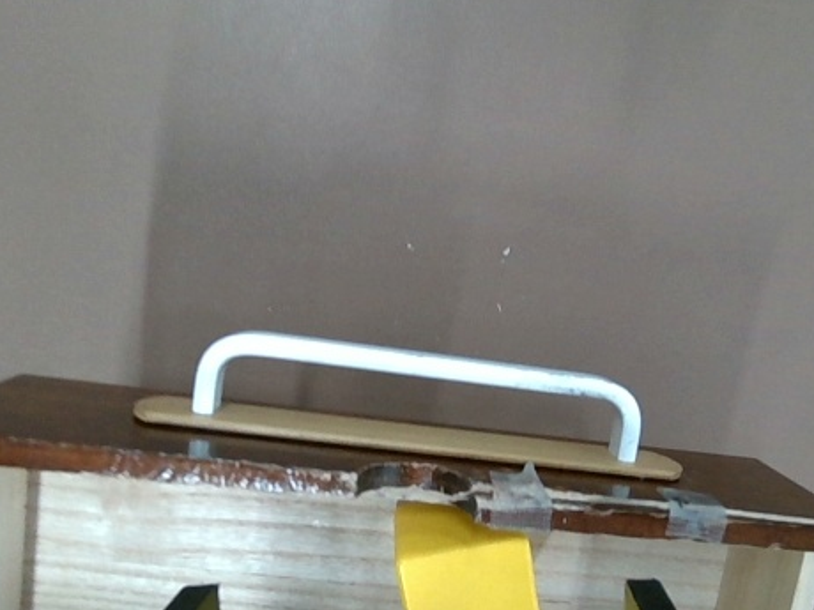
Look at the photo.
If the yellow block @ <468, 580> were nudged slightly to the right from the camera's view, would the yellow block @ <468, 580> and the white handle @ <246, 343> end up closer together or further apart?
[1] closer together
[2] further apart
[2] further apart
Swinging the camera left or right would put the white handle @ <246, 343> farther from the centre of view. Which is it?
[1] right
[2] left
[1] right
